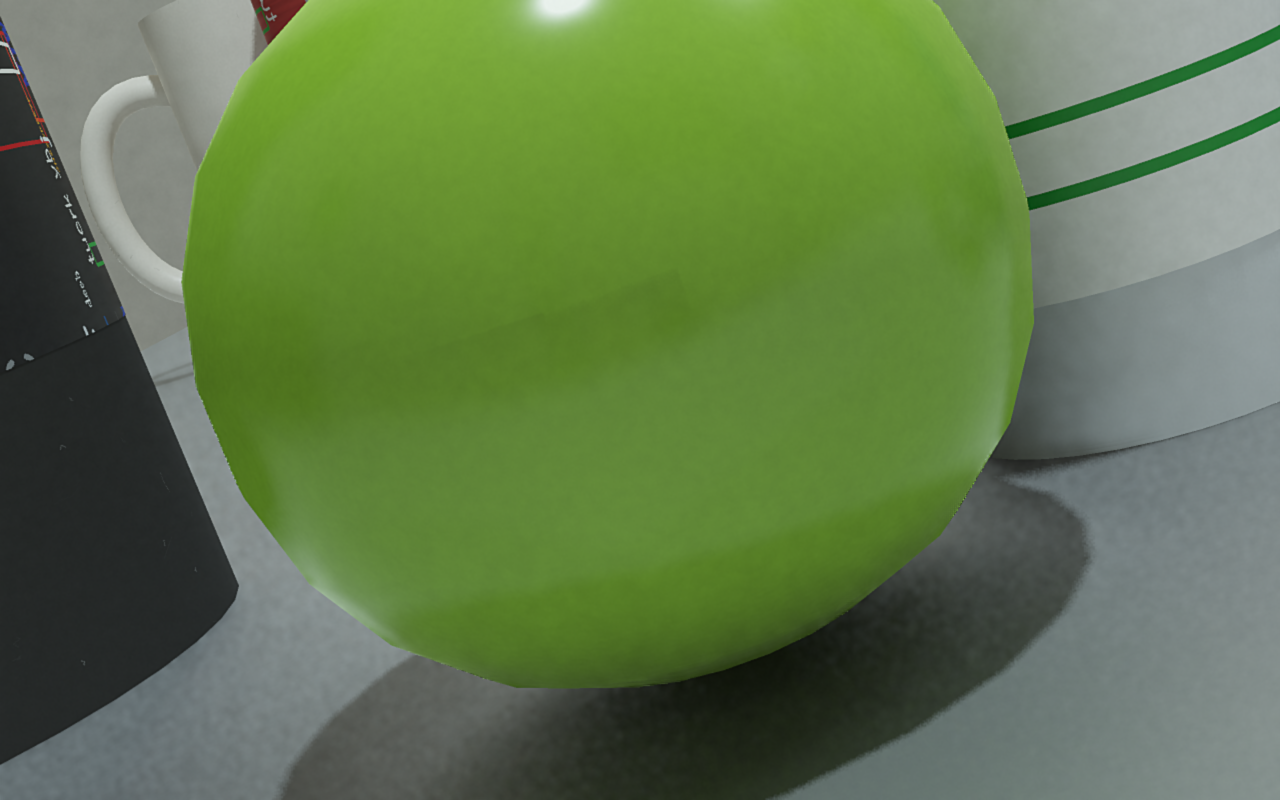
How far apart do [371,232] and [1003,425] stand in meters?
0.05

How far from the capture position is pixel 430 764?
0.14 meters

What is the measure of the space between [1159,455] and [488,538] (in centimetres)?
6.9

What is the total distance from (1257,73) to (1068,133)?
1.8 cm

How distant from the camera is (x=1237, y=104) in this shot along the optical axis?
0.15 meters

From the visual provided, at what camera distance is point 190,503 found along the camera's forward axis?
0.22 m

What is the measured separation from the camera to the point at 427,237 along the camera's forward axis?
4.36 inches

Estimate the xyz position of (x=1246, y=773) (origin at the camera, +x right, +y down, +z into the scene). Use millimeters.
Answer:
(34, 21, 97)

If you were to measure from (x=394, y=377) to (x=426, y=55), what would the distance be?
22 millimetres

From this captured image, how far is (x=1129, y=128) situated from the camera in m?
0.15

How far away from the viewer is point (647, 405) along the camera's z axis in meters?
0.11

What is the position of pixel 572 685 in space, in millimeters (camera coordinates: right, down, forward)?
(-5, 22, 130)

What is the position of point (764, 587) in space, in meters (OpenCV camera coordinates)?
(0.009, 0.013, 0.120)

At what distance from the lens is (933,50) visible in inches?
4.88

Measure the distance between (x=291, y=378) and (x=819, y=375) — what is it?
0.04 metres

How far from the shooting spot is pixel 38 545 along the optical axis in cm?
19.4

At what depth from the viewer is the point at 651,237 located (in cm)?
10.9
